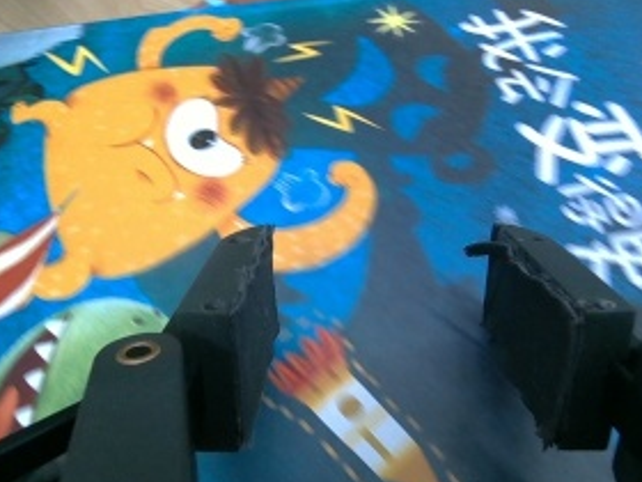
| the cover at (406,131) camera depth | 14.6 cm |
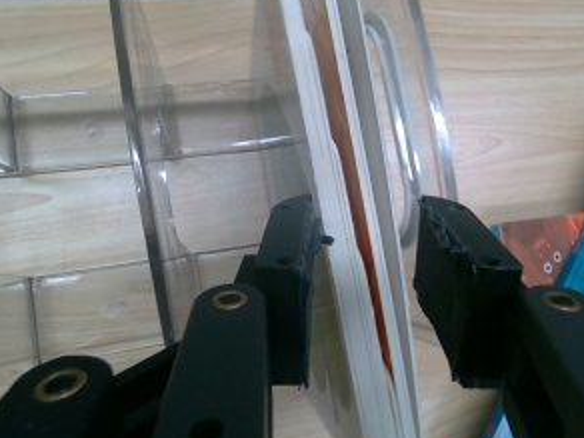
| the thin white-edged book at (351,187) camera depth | 12.4 cm |
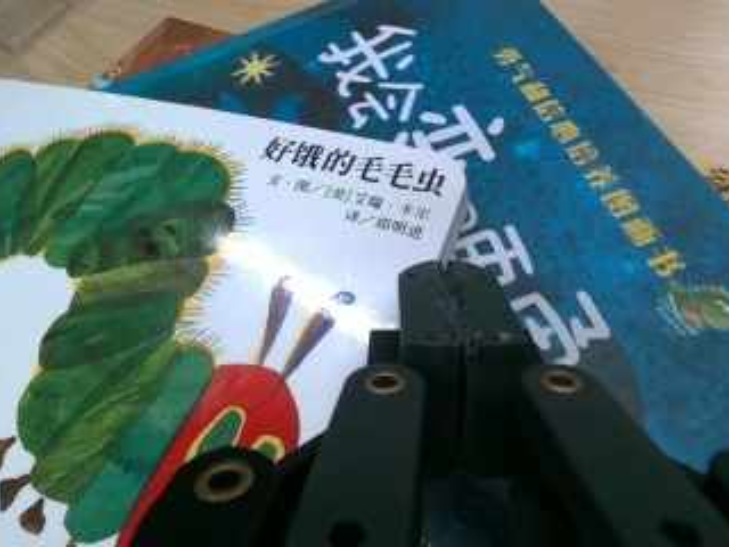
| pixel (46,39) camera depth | 28.9 cm |
